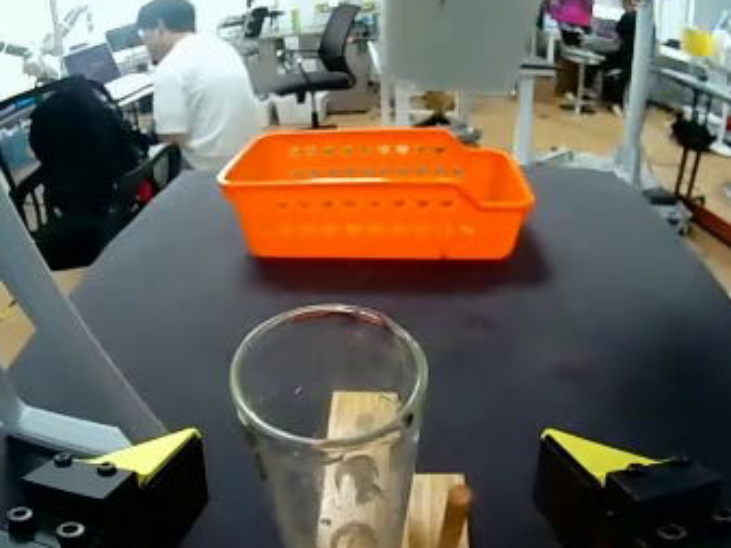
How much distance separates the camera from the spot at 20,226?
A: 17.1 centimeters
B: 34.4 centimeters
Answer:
A
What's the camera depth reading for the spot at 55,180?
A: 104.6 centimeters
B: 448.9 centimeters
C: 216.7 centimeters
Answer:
A
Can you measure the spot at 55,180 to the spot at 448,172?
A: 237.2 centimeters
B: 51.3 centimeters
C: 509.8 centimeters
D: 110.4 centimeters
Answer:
D
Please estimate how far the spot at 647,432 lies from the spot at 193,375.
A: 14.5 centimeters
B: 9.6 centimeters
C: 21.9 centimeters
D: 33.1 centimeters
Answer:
D
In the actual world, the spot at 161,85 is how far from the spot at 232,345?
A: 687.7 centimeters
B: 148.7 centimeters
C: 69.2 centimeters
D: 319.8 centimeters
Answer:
B
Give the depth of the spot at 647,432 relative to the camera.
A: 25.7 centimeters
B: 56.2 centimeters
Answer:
A
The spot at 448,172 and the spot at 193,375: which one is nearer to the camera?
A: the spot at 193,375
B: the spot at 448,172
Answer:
A
